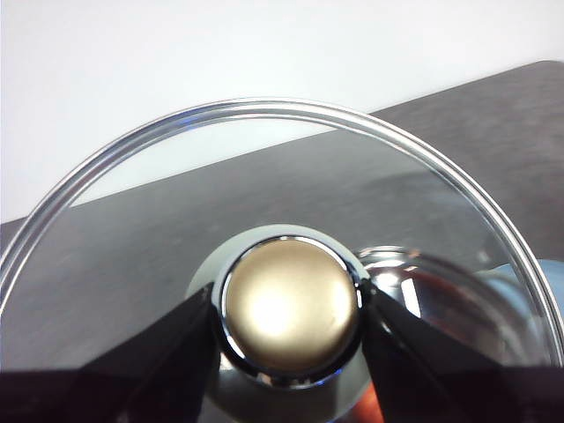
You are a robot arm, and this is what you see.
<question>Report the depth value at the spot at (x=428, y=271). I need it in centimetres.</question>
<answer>About 35.4cm.</answer>
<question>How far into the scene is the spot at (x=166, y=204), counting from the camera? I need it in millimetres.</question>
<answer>Maybe 760mm.</answer>
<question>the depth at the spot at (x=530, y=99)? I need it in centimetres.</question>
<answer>I'd say 90.2cm.</answer>
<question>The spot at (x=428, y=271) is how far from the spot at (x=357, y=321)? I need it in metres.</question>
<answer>Around 0.268m, point to point.</answer>
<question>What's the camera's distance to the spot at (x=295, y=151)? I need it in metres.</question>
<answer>It's roughly 0.849m from the lens.</answer>
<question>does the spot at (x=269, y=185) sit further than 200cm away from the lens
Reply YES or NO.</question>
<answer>NO</answer>
